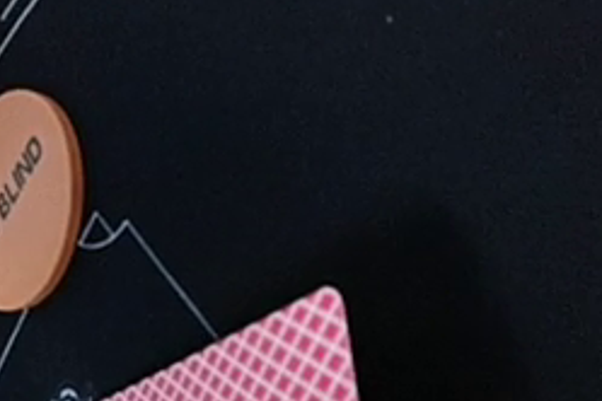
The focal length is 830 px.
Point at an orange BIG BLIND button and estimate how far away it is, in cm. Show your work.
Pixel: (18, 211)
Opposite edges: (19, 90), (19, 310)
Size in pixels = 310 - 90 = 220 px
Physical size ~ 4.8 cm
Depth = focal length * physical size / size in pixels = 830 * 4.8 / 220 = 18.1 cm
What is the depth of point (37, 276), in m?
0.169
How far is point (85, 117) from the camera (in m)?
0.164
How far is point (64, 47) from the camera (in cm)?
16.9
